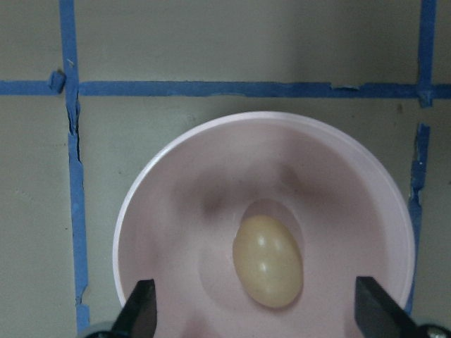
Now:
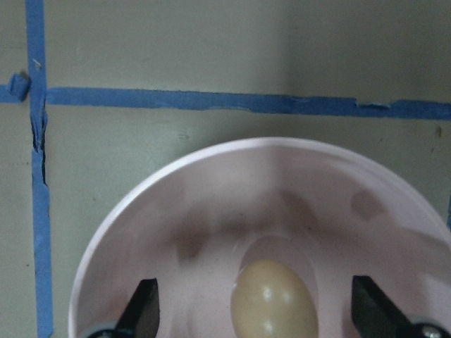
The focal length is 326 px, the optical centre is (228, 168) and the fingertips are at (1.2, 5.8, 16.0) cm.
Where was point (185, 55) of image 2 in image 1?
[191, 52]
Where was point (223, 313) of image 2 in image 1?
[227, 262]
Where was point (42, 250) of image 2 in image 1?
[78, 215]
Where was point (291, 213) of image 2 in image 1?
[281, 178]
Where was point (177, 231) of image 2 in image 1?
[190, 195]
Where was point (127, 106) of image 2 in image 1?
[145, 95]
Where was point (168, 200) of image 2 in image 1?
[181, 167]
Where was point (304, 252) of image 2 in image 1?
[292, 210]
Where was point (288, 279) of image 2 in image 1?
[278, 229]
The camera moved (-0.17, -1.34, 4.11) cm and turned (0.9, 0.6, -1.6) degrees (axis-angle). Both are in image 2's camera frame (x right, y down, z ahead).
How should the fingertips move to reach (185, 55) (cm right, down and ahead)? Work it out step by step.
Same point in image 1: (191, 52)
Lens distortion: small
With the camera's turn undone = (191, 52) rotated by (-0.9, -0.6, 1.6) degrees = (191, 57)
Disparity in x = 191 − 185 = 6 px, too small to triangulate
Depth by eye ≈ 17.5 cm
Right of the camera = (x − centre x) × depth ÷ focal length = (185 − 228) × 17.5 ÷ 326 = -2.3 cm
Down from the camera = (y − centre y) × depth ÷ focal length = (55 − 168) × 17.5 ÷ 326 = -6.1 cm
From the fingertips = (right, down, depth) − fingertips = (-2.3, -6.1, 17.5) − (1.2, 5.8, 16.0) = (-3.5, -11.9, 1.5) cm
Would the fingertips close on that exact spot? no
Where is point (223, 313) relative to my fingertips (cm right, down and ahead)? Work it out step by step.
Same point in image 1: (227, 262)
Lens distortion: small
With the camera's turn undone = (227, 262) rotated by (-0.9, -0.6, 1.6) degrees = (221, 267)
Disparity in y = 267 − 313 = -46 px
Pixels from centre = 267 − 168 = 99 px
Depth = (focal length × move down − pixels from centre × move ahead) ÷ disparity = (326 × (-1.34) − 99 × 4.11) ÷ (-46) = (-436.84 − 406.89) ÷ (-46) = -843.73 ÷ (-46) = 18.3 cm
Right of the camera = (x − centre x) × depth ÷ focal length = (223 − 228) × 18.3 ÷ 326 = -0.3 cm
Down from the camera = (y − centre y) × depth ÷ focal length = (313 − 168) × 18.3 ÷ 326 = 8.1 cm
From the fingertips = (right, down, depth) − fingertips = (-0.3, 8.1, 18.3) − (1.2, 5.8, 16.0) = (-1.5, 2.3, 2.3) cm
Would the fingertips close on that exact spot? no
